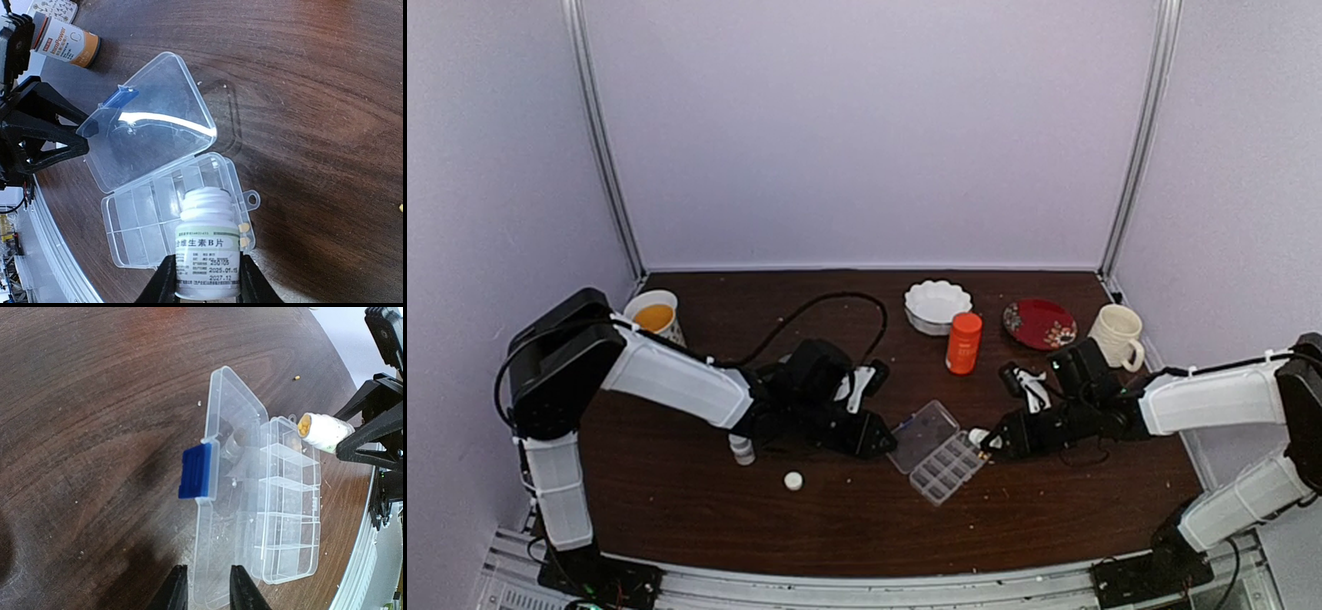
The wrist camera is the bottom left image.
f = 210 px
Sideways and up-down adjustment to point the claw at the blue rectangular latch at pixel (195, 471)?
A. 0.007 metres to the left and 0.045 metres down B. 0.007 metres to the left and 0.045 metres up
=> B
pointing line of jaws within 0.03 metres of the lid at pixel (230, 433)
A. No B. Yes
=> A
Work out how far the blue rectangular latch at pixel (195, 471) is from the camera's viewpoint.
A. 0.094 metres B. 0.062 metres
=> A
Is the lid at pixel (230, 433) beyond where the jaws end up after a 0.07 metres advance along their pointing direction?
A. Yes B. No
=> B
